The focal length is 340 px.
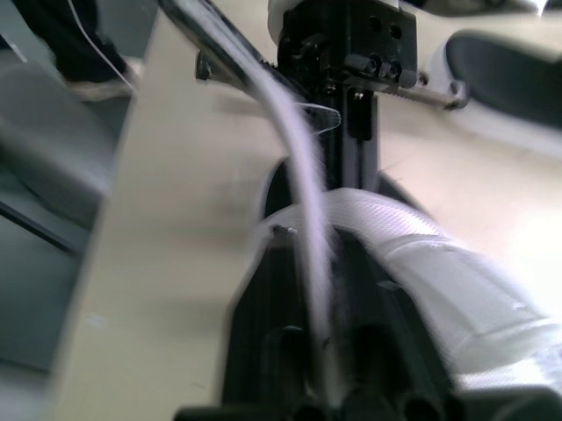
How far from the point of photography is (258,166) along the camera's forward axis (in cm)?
17.8

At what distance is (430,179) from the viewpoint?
0.633ft

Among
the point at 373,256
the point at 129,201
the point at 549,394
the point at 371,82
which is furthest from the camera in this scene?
the point at 129,201

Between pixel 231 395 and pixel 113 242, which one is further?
pixel 113 242

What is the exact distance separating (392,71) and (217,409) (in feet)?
0.382

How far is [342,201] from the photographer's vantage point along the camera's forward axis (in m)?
0.110

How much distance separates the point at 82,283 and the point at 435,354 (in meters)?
0.137

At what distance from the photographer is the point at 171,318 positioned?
0.467 feet

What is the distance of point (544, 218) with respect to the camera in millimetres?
197

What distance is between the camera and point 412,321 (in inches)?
2.45

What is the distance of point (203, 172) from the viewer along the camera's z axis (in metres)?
0.173

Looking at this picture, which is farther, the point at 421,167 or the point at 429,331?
the point at 421,167

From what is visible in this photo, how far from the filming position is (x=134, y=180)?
16.5cm

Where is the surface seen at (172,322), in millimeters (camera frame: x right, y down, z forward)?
(-45, 46, 142)

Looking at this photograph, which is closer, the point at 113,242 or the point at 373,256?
the point at 373,256

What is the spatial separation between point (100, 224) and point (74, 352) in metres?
0.054

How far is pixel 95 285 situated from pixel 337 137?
0.115 m

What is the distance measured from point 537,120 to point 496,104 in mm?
31

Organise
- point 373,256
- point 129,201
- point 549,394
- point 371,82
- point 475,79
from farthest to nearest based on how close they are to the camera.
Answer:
point 475,79 → point 129,201 → point 371,82 → point 373,256 → point 549,394

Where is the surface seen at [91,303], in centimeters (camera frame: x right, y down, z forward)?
(-7.7, 3.8, 13.9)

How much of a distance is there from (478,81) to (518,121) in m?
0.037

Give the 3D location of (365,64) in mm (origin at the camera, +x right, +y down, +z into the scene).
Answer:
(28, -49, 113)

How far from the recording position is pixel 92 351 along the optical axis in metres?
0.132
